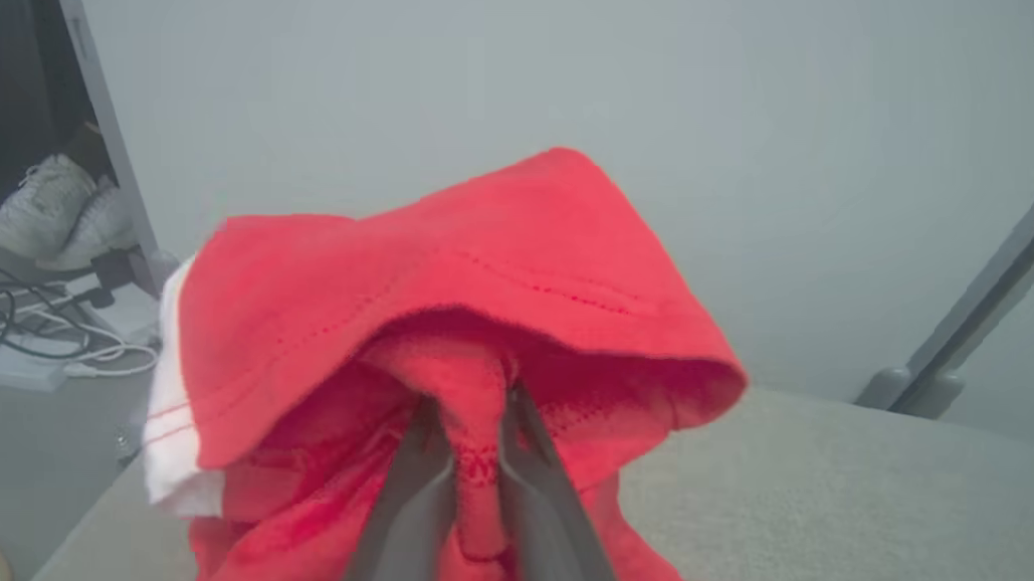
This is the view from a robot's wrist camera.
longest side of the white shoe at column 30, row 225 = 20.5 cm
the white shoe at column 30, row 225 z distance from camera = 86.0 cm
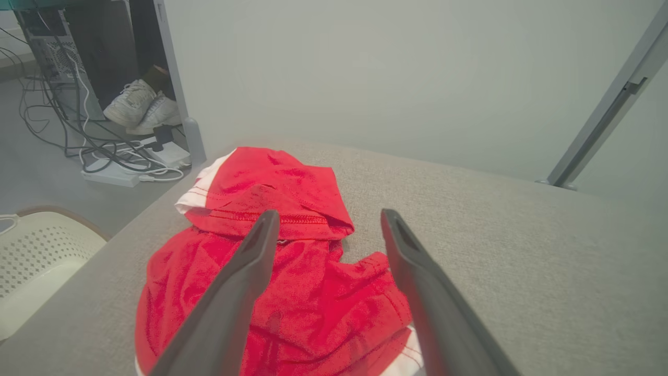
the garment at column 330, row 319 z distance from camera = 16.3 cm
